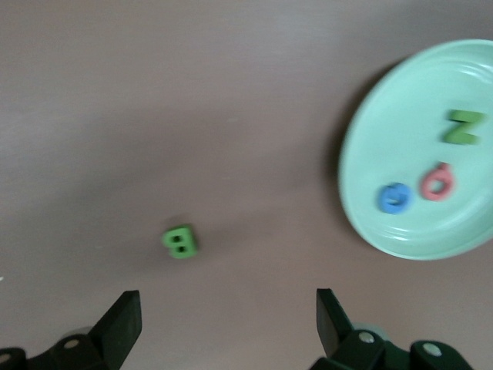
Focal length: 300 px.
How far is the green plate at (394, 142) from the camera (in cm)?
27.9
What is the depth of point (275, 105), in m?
0.26
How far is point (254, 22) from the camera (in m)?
0.23
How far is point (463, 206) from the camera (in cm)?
30.2
